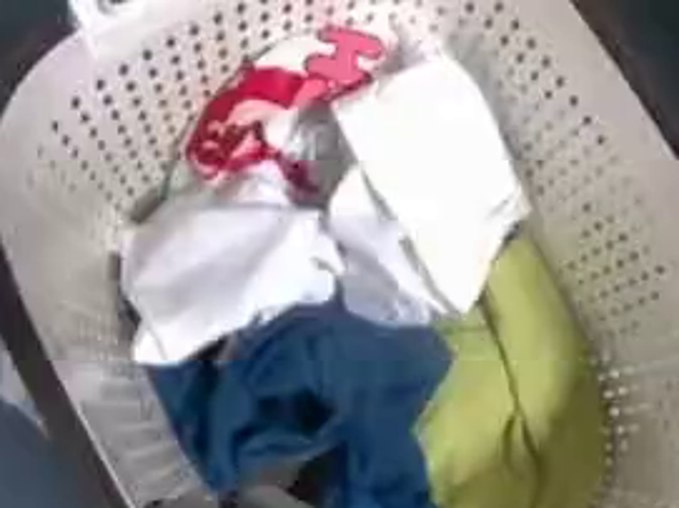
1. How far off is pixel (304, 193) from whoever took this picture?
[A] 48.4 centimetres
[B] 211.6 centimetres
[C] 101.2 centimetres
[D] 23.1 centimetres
[A]
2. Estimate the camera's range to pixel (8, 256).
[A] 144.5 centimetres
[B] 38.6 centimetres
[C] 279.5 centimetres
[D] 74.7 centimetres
[B]
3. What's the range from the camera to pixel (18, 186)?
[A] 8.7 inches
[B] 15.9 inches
[B]
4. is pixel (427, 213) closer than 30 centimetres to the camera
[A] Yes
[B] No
[B]
